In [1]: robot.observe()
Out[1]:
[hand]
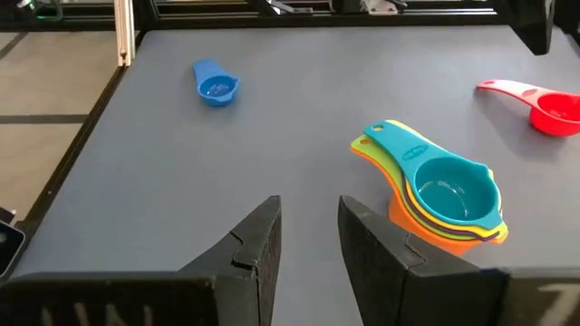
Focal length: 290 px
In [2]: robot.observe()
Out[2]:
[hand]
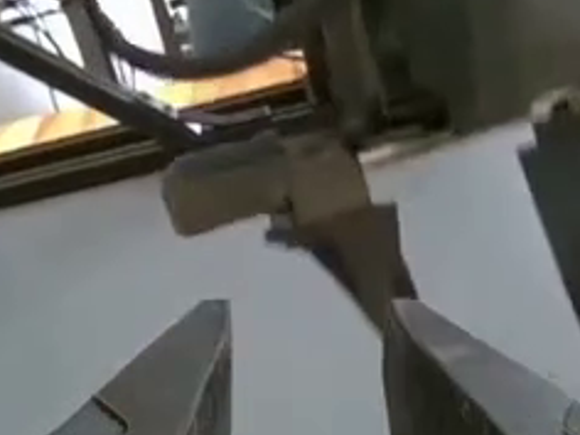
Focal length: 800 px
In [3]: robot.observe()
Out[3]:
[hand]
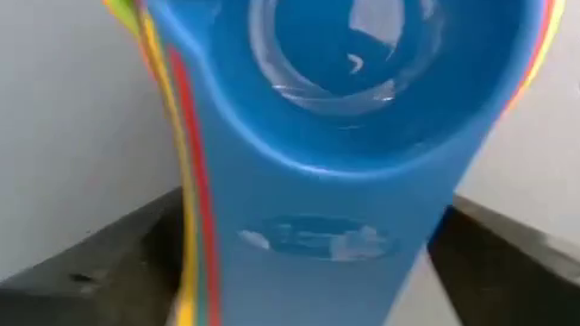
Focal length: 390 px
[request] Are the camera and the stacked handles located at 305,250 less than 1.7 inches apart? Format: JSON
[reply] {"answer": false}
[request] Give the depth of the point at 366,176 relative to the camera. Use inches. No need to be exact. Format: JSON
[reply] {"answer_in": 3}
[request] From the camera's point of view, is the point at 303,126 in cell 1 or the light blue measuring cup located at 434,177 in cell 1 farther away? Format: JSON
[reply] {"answer": "point at 303,126 in cell 1"}
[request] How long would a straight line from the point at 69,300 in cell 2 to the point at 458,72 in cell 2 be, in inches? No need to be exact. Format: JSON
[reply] {"answer_in": 17}
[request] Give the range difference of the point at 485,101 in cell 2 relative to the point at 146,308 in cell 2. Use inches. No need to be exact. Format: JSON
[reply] {"answer_in": -13}
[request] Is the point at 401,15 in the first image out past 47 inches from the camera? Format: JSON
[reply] {"answer": false}
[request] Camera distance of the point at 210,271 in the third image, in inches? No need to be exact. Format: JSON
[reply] {"answer_in": 3}
